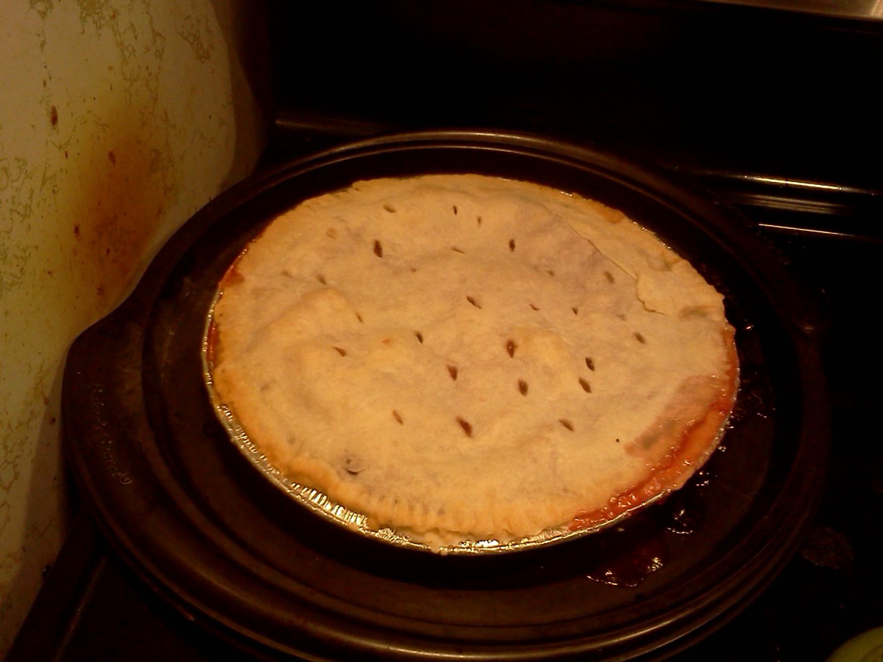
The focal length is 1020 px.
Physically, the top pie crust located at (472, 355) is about 236 millimetres in length.
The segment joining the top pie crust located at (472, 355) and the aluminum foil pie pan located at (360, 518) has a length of 96 millimetres.
